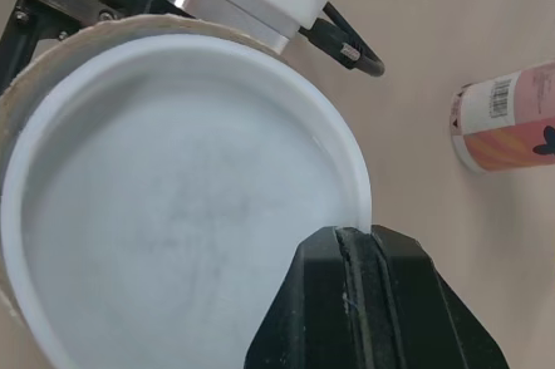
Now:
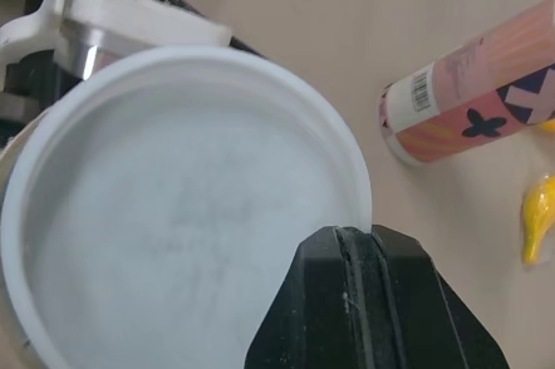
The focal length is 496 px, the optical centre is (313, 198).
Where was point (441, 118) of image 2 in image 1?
[515, 129]
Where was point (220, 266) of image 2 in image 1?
moved
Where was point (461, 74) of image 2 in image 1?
[547, 89]
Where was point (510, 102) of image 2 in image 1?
out of view
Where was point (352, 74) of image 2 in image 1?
[433, 67]
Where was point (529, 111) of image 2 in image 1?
out of view
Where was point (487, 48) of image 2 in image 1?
out of view
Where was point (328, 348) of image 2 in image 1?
on the gripper
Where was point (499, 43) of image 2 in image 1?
out of view
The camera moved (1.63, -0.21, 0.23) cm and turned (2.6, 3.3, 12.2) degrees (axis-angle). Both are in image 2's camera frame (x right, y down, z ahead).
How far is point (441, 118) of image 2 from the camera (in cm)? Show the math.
Same point in image 1: (515, 129)
Lens distortion: small
Without the rotation = (515, 129) rotated by (-2.6, -3.3, -12.2) degrees = (465, 116)
Shift in x = 465 - 441 = 24 px
Pixels from centre = 465 - 313 = 152 px
Depth = (focal length * move right - pixels from centre * move ahead) / shift = (496 * 1.63 - 152 * 0.23) / 24 = (808.48 - 34.96) / 24 = 773.52 / 24 = 32.2 cm
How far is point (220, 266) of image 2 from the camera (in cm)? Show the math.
Same point in image 1: it moved, so can't triangulate
Depth by eye ≈ 10.7 cm
